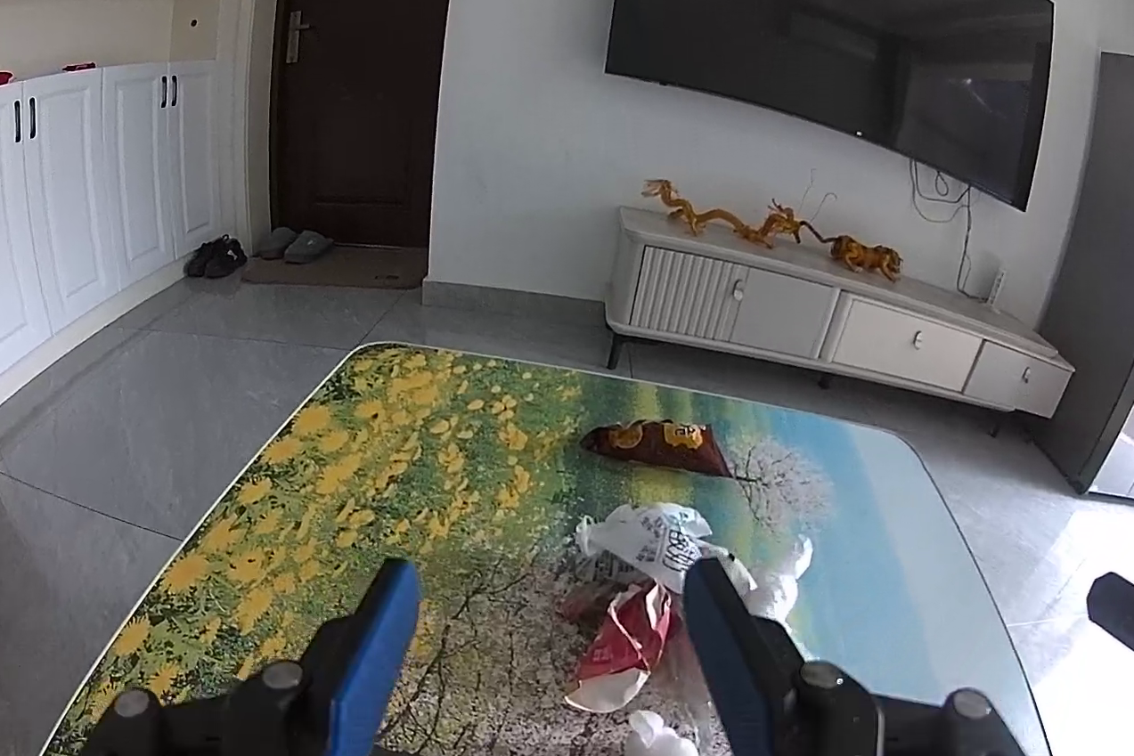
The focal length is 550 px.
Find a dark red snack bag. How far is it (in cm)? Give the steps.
Location: (656, 441)
Edges: (588, 432), (721, 452)
Span in pixels = √((721 − 588)² + (452 − 432)²) = 134 px
True span ≈ 10.3 cm
Depth = focal length × true span / span in pixels = 550 × 10.3 / 134 = 42.3 cm
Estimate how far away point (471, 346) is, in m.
1.60
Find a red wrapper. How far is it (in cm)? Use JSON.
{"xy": [624, 639], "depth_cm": 24.1}
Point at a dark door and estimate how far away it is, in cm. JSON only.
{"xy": [364, 65], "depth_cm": 187.0}
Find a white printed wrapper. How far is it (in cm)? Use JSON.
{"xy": [649, 537], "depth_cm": 28.2}
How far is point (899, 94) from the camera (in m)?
1.23
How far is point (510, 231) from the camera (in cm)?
166.1
